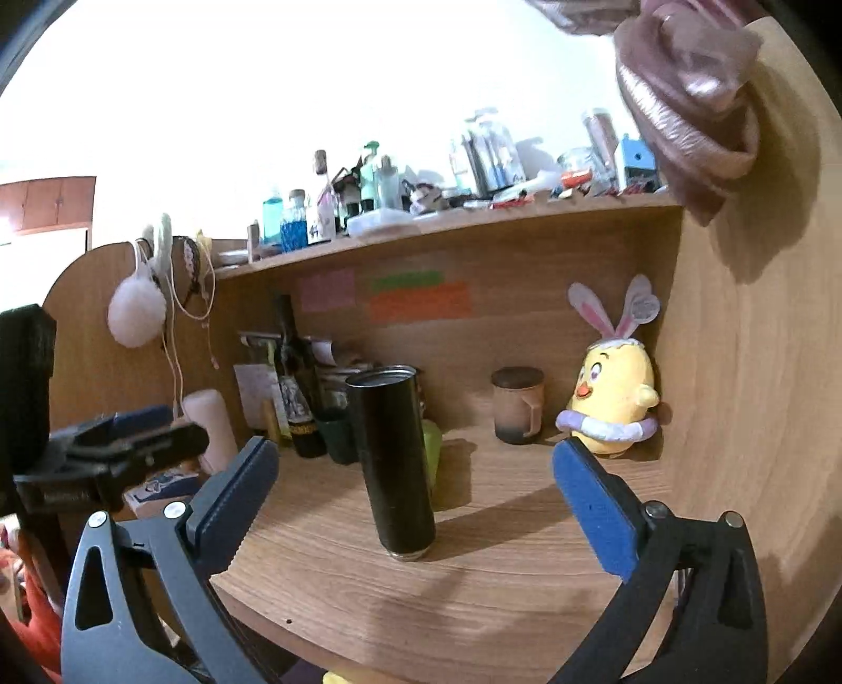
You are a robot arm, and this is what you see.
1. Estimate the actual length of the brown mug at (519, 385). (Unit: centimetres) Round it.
~13 cm
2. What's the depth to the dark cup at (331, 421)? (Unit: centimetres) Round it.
~50 cm
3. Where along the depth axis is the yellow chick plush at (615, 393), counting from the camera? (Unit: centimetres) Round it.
~38 cm
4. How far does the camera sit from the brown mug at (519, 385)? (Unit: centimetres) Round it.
~50 cm
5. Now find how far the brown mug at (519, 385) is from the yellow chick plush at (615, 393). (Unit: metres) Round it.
~0.16 m
